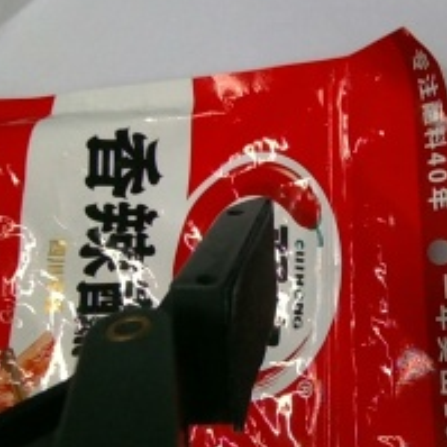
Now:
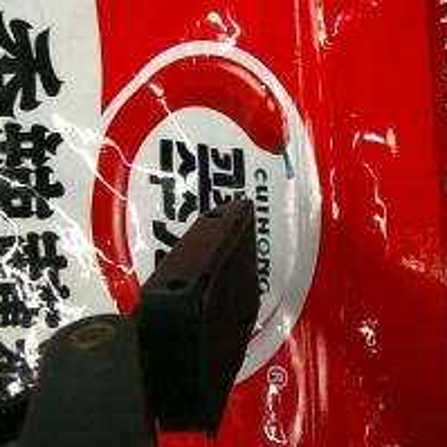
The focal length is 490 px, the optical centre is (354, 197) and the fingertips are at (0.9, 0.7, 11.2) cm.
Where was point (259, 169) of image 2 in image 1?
[298, 240]
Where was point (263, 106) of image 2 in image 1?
[304, 197]
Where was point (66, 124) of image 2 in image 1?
[161, 205]
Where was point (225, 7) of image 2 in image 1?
[281, 131]
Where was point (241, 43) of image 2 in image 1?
[290, 154]
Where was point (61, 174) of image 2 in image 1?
[154, 239]
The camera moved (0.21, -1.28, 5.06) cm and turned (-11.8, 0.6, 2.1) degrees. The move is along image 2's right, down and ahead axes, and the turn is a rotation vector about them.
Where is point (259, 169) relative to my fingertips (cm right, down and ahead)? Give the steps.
Match in image 1: (298, 240)
Lens distortion: small
Without the rotation = (298, 240) rotated by (11.8, -0.6, -2.1) degrees = (292, 141)
Disparity in x = 292 - 259 = 33 px
Pixels from centre = 292 - 354 = -62 px
Depth = (focal length * move right - pixels from centre * move ahead) / disparity = (490 * 0.21 - (-62) * 5.06) / 33 = (102.9 - (-313.72)) / 33 = 416.62 / 33 = 12.6 cm
Right of the camera = (x - centre x) * depth / focal length = (259 - 354) * 12.6 / 490 = -2.4 cm
Down from the camera = (y - centre y) * depth / focal length = (169 - 197) * 12.6 / 490 = -0.7 cm
From the fingertips = (right, down, depth) - fingertips = (-2.4, -0.7, 12.6) - (0.9, 0.7, 11.2) = (-3.3, -1.4, 1.4) cm
Is that point where the fingertips would close? no
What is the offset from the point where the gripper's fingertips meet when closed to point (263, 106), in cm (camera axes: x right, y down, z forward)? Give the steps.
Match in image 1: (304, 197)
Lens distortion: small
Without the rotation = (304, 197) rotated by (11.8, -0.6, -2.1) degrees = (296, 97)
Disparity in x = 296 - 263 = 33 px
Pixels from centre = 296 - 354 = -58 px
Depth = (focal length * move right - pixels from centre * move ahead) / disparity = (490 * 0.21 - (-58) * 5.06) / 33 = (102.9 - (-293.48)) / 33 = 396.38 / 33 = 12.0 cm
Right of the camera = (x - centre x) * depth / focal length = (263 - 354) * 12.0 / 490 = -2.2 cm
Down from the camera = (y - centre y) * depth / focal length = (106 - 197) * 12.0 / 490 = -2.2 cm
From the fingertips = (right, down, depth) - fingertips = (-2.2, -2.2, 12.0) - (0.9, 0.7, 11.2) = (-3.1, -2.9, 0.8) cm
Is that point where the fingertips would close? no
